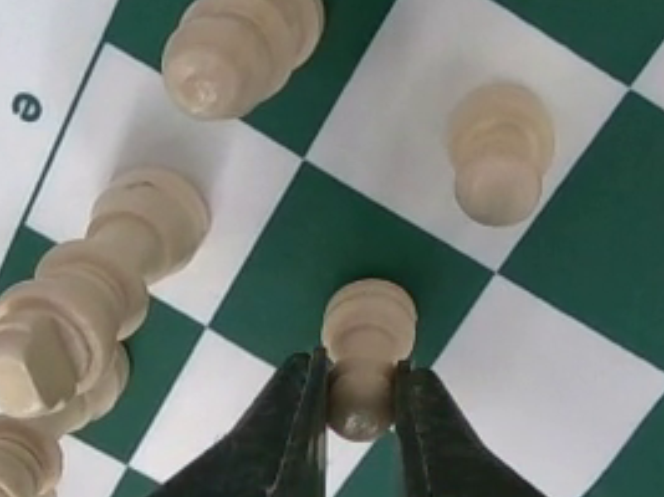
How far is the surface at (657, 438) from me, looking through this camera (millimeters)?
169
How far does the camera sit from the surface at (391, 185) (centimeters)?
15.8
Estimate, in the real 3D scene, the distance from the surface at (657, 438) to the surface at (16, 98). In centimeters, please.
12.4
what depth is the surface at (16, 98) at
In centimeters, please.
16.3
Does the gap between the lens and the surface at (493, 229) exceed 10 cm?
yes
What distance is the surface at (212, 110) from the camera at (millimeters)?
114
